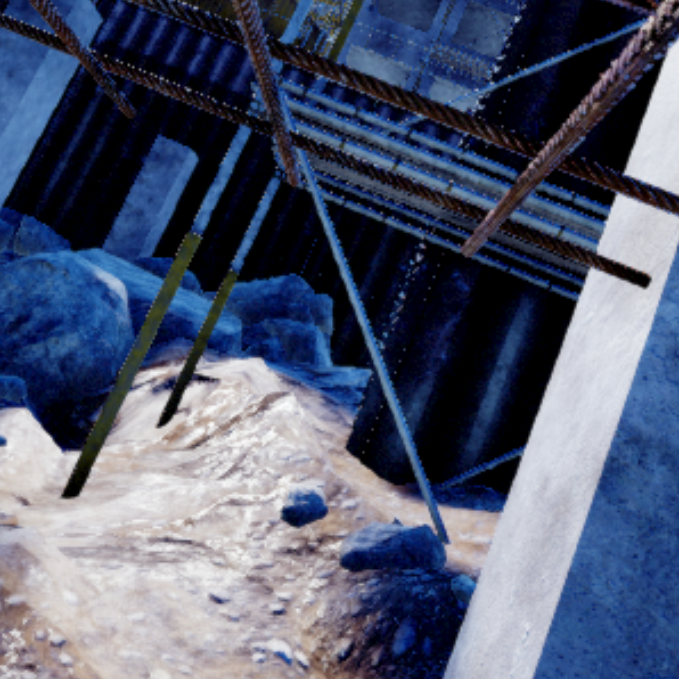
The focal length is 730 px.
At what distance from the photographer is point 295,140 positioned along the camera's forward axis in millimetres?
1565

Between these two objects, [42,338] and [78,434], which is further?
[42,338]

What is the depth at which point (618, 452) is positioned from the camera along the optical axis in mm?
1437

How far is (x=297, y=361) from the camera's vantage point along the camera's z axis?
30.0ft

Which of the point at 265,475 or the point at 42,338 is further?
the point at 42,338

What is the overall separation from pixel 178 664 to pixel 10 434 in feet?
8.04

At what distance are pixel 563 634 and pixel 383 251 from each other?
12789mm

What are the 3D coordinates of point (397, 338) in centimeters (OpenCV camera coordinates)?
(48, -5, 617)

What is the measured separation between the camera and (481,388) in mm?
5893

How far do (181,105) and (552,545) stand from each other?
46.6 feet

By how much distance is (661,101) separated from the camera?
1954mm

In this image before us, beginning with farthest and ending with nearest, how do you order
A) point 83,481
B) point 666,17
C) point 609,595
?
point 83,481 → point 609,595 → point 666,17

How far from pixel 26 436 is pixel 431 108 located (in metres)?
4.18

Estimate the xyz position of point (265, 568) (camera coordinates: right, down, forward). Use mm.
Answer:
(-337, 996, 3518)

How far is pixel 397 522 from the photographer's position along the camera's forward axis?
12.7ft

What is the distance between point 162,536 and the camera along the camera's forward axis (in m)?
3.72

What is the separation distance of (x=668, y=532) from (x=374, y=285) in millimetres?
12705

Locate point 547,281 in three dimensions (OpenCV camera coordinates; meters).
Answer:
(1.65, -0.50, 5.78)

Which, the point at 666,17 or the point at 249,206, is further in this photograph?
the point at 249,206

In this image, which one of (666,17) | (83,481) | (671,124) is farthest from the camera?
(83,481)

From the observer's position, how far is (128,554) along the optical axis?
3.43 meters

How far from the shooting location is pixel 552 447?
1.80 meters

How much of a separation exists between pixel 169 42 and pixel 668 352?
14989mm
